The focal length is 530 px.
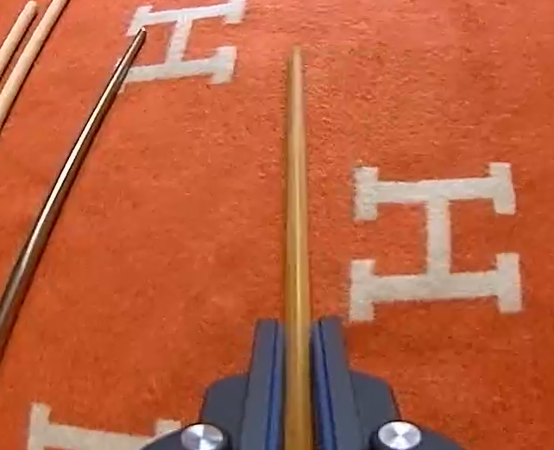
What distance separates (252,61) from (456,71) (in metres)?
0.068

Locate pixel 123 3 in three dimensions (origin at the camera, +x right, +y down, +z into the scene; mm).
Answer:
(-63, -88, 194)

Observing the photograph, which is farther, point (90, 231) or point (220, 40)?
point (220, 40)

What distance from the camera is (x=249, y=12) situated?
0.180 metres

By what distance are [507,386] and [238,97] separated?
11.7cm

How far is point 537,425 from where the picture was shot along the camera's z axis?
112mm

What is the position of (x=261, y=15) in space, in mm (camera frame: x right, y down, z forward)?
(-6, -75, 179)

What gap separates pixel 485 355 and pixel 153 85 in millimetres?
134

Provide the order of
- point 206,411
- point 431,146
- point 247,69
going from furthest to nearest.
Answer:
point 247,69 → point 431,146 → point 206,411

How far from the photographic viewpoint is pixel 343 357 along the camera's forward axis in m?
0.106

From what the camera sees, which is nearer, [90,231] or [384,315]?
[384,315]

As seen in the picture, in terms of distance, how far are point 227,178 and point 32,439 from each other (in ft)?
0.313

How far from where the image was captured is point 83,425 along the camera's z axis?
0.129 meters

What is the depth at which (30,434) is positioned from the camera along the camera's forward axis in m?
0.129

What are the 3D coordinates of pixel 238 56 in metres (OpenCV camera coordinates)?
(-0.013, -0.057, 0.172)

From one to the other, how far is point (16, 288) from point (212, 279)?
0.062 meters

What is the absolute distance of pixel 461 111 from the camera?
0.151 m

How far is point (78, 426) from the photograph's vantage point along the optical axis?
12.9cm

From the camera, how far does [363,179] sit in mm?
147

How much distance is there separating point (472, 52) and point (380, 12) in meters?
0.036

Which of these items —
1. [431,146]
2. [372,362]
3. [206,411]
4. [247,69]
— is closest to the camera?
[206,411]

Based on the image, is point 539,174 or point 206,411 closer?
point 206,411

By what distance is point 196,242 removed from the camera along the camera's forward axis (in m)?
0.146
